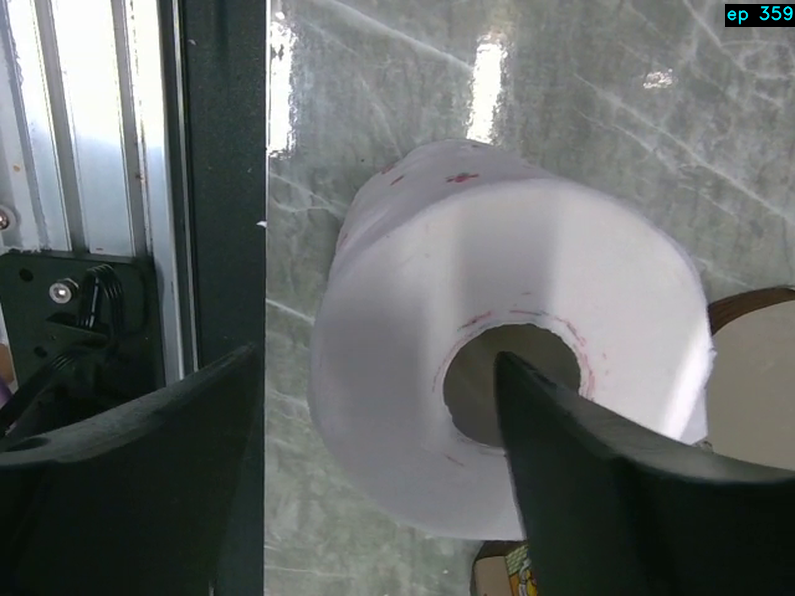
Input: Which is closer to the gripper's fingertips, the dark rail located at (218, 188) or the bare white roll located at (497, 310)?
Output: bare white roll
